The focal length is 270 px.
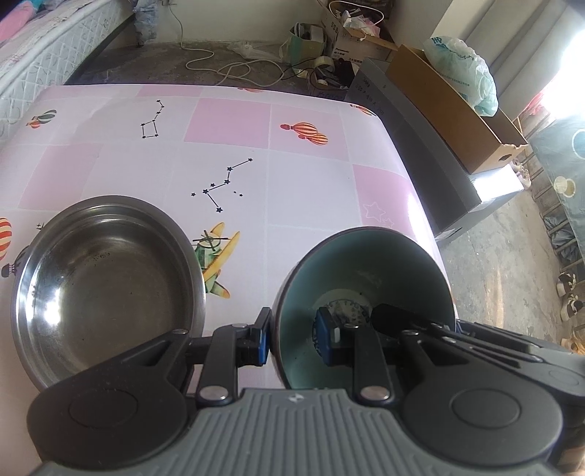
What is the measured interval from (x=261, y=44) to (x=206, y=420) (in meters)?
1.710

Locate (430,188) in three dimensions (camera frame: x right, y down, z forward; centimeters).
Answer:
(35.7, -16.2, 64.4)

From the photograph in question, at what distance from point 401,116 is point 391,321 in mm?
685

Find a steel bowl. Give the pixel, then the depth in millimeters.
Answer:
(106, 286), 192 millimeters

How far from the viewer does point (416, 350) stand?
78 millimetres

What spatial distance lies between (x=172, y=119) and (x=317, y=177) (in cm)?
19.7

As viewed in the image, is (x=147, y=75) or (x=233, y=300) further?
(x=147, y=75)

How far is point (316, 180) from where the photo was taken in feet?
0.979

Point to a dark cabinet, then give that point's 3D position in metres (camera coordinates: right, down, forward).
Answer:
[421,154], at (0.334, -0.253, 0.639)

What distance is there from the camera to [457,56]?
505 mm

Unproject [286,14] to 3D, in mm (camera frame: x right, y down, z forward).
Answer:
(-47, -1313, 1103)

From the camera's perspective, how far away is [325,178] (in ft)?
0.994

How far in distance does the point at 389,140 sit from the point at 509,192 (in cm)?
51.4

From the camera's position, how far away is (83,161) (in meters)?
0.236

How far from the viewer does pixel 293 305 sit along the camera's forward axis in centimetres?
14.5

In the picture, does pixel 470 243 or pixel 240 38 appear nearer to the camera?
pixel 470 243

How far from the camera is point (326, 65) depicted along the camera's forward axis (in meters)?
1.075

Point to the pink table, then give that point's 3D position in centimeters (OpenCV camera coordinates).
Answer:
[234, 154], at (-6.8, -10.7, 28.8)

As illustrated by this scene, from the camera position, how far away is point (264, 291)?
9.14 inches

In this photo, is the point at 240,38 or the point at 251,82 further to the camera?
the point at 240,38
